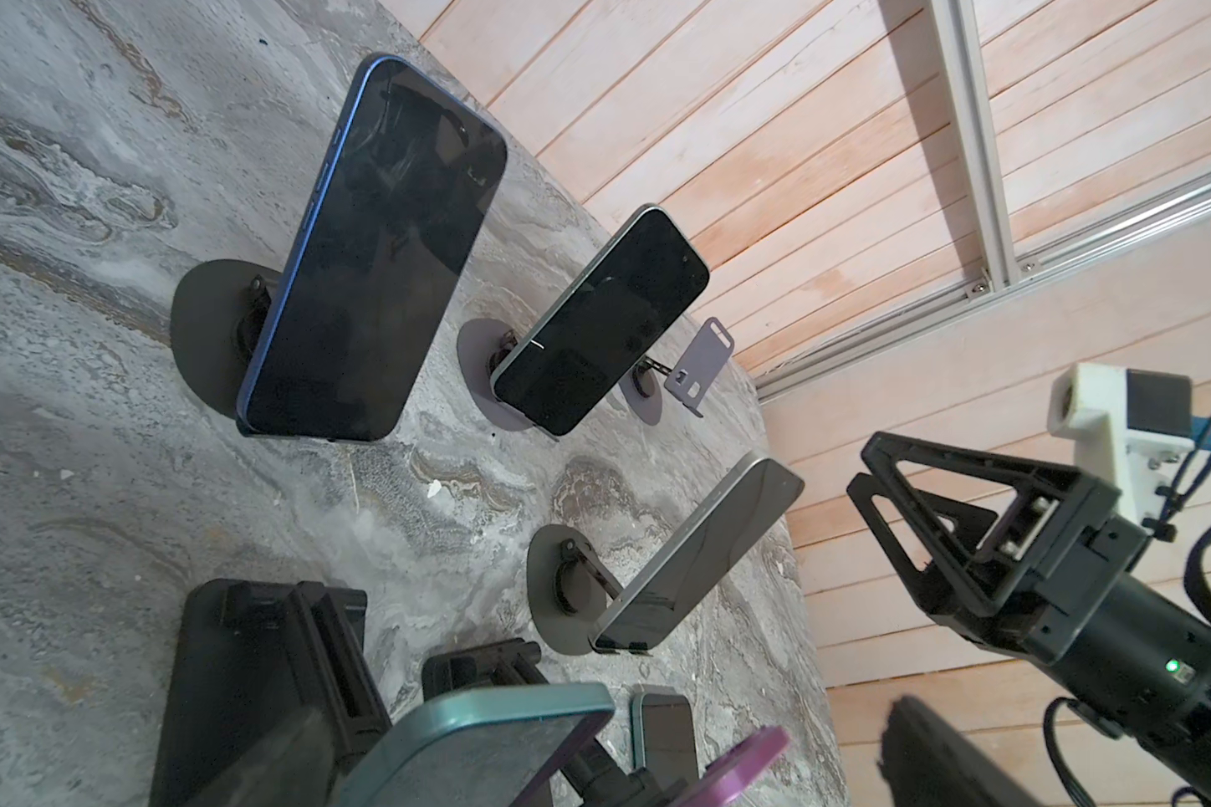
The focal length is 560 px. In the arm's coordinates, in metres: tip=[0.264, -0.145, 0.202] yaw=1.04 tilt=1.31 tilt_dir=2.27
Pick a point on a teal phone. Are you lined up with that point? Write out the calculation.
Teal phone: pixel (479, 746)
Going straight down, the gripper lands at: (425, 760)
Gap right in the image ≈ 0.014 m
Gap up in the image ≈ 0.004 m
Image right, in the arm's axes = (cos(yaw), sin(yaw)) = (cos(1.04), sin(1.04)) = (0.506, 0.862)
Image up, in the arm's axes = (-sin(yaw), cos(yaw)) = (-0.862, 0.506)
Move = gap right × image right + gap up × image up = 0.014 × (0.506, 0.862) + 0.004 × (-0.862, 0.506) = (0.004, 0.014) m
Target = tip + move = (0.264, -0.145) + (0.004, 0.014) = (0.268, -0.131) m
Length of the move = √(0.004² + 0.014²) = 0.015 m
Lined up (within 0.02 m)? 0.015 < 0.02, so yes
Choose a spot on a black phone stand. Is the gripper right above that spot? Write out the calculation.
Black phone stand: pixel (222, 293)
Going straight down, the gripper lands at: (425, 760)
Gap right in the image ≈ -0.060 m
Gap up in the image ≈ 0.182 m
Image right, in the arm's axes = (cos(yaw), sin(yaw)) = (cos(1.04), sin(1.04)) = (0.506, 0.862)
Image up, in the arm's axes = (-sin(yaw), cos(yaw)) = (-0.862, 0.506)
Move = gap right × image right + gap up × image up = -0.060 × (0.506, 0.862) + 0.182 × (-0.862, 0.506) = (-0.187, 0.040) m
Target = tip + move = (0.264, -0.145) + (-0.187, 0.040) = (0.077, -0.105) m
Length of the move = √((-0.187)² + 0.040²) = 0.191 m
Lined up (within 0.02 m)? 0.191 ≥ 0.02, so no
